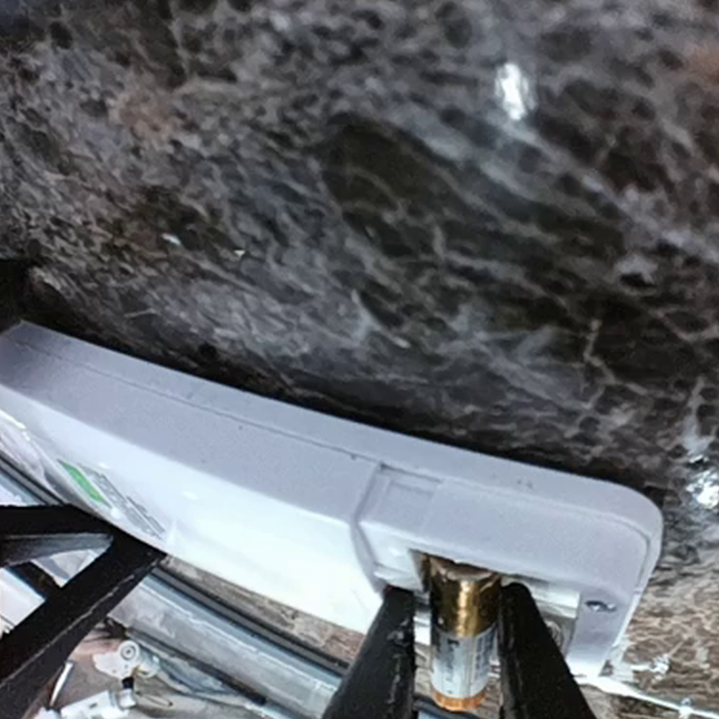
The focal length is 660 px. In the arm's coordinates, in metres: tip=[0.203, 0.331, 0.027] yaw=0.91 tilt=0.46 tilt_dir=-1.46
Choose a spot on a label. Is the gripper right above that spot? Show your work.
Label: pixel (461, 664)
Where the gripper would land: (480, 547)
Offset right in the picture ≈ 0.005 m (measured in the arm's xy plane; from this camera angle, the point appears left of the landing spot)
Offset up in the picture ≈ 0.021 m (measured in the arm's xy plane; from this camera angle, the point appears below the landing spot)
Picture right, in the arm's axes = (cos(yaw), sin(yaw)) = (cos(0.91), sin(0.91)) = (0.614, 0.790)
Picture up, in the arm's axes = (-sin(yaw), cos(yaw)) = (-0.790, 0.614)
Move = offset right × picture right + offset up × picture up = 0.005 × (0.614, 0.790) + 0.021 × (-0.790, 0.614) = (-0.014, 0.017) m
Goal = tip + move = (0.203, 0.331) + (-0.014, 0.017) = (0.189, 0.348) m
Length of the move = √((-0.014)² + 0.017²) = 0.022 m
Lined up (within 0.02 m)? 0.022 ≥ 0.02, so no
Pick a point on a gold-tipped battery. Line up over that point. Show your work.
Gold-tipped battery: pixel (461, 591)
Where the gripper would land: (480, 547)
Offset right in the picture ≈ 0.001 m
Offset up in the picture ≈ 0.021 m (measured in the arm's xy plane; from this camera angle, the point appears below the landing spot)
Picture right, in the arm's axes = (cos(yaw), sin(yaw)) = (cos(0.91), sin(0.91)) = (0.614, 0.790)
Picture up, in the arm's axes = (-sin(yaw), cos(yaw)) = (-0.790, 0.614)
Move = offset right × picture right + offset up × picture up = 0.001 × (0.614, 0.790) + 0.021 × (-0.790, 0.614) = (-0.016, 0.014) m
Goal = tip + move = (0.203, 0.331) + (-0.016, 0.014) = (0.187, 0.345) m
Length of the move = √((-0.016)² + 0.014²) = 0.021 m
Lined up already (within 0.02 m)? 0.021 ≥ 0.02, so no
